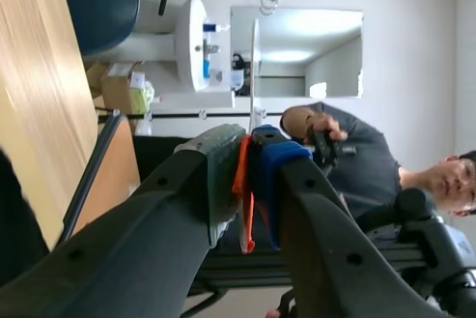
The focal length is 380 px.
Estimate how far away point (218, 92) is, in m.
2.39
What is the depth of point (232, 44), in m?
2.75
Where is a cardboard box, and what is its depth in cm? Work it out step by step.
Position in the image: (122, 83)
Edge pixels: (101, 91), (143, 86)
Size in the image = √((143 − 101)² + (91 − 86)²) = 42 px
Actual size ≈ 21.2 cm
Distance = focal length × actual size / size in the image = 380 × 21.2 / 42 = 191.8 cm
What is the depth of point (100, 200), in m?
0.64
